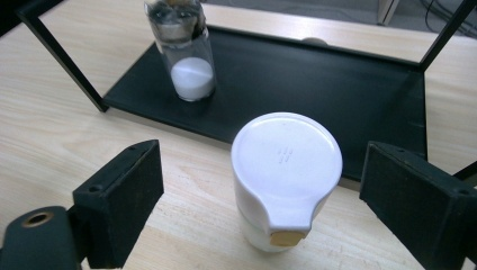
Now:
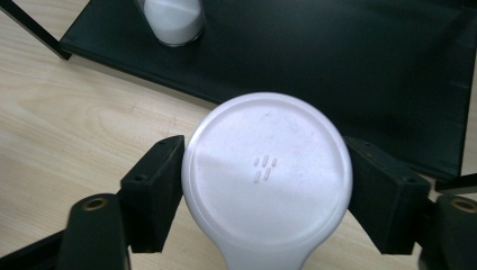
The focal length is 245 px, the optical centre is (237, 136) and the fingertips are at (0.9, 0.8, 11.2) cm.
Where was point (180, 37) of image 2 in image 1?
[197, 94]
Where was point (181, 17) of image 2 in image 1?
[199, 79]
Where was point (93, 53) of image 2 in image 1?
[128, 106]
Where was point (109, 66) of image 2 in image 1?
[139, 116]
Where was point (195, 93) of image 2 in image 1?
[208, 134]
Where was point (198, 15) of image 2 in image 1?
[211, 78]
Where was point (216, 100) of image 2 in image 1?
[226, 139]
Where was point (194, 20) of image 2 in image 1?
[208, 82]
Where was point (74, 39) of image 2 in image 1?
[114, 97]
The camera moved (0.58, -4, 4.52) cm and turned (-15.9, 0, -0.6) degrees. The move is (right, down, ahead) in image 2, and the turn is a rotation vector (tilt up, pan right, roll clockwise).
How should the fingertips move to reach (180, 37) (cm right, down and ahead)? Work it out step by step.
Same point in image 1: (197, 94)
Lens distortion: small
Corrected for the turn = (197, 94) rotated by (15.9, 0, 0.6) degrees = (194, 18)
Shift in y = 18 - 37 = -19 px
Pixels from centre = 18 - 136 = -118 px
Depth = (focal length * move down - pixels from centre * move ahead) / shift = (245 * (-4) - (-118) * 4.52) / (-19) = (-980 - (-533.36)) / (-19) = -446.64 / (-19) = 23.5 cm
Right of the camera = (x - centre x) * depth / focal length = (180 - 237) * 23.5 / 245 = -5.5 cm
Down from the camera = (y - centre y) * depth / focal length = (37 - 136) * 23.5 / 245 = -9.5 cm
From the fingertips = (right, down, depth) - fingertips = (-5.5, -9.5, 23.5) - (0.9, 0.8, 11.2) = (-6.4, -10.3, 12.3) cm
If I closed now, would that point be between the fingertips? no
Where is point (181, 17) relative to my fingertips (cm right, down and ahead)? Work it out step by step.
Same point in image 1: (199, 79)
Lens distortion: small
Corrected for the turn = (199, 79) rotated by (15.9, 0, 0.6) degrees = (196, 0)
Shift in y = 0 - 17 = -17 px
Pixels from centre = 0 - 136 = -136 px
Depth = (focal length * move down - pixels from centre * move ahead) / shift = (245 * (-4) - (-136) * 4.52) / (-17) = (-980 - (-614.72)) / (-17) = -365.28 / (-17) = 21.5 cm
Right of the camera = (x - centre x) * depth / focal length = (181 - 237) * 21.5 / 245 = -4.9 cm
Down from the camera = (y - centre y) * depth / focal length = (17 - 136) * 21.5 / 245 = -10.4 cm
From the fingertips = (right, down, depth) - fingertips = (-4.9, -10.4, 21.5) - (0.9, 0.8, 11.2) = (-5.8, -11.2, 10.3) cm
If I closed now, would that point be between the fingertips? no
